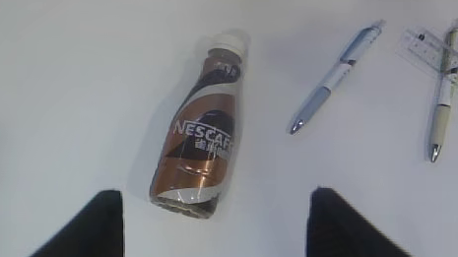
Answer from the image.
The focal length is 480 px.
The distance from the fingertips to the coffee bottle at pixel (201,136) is 27.5 centimetres.
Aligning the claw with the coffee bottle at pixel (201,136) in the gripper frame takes 0.9 centimetres left and 10.0 centimetres down.
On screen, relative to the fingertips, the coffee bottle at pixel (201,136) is higher.
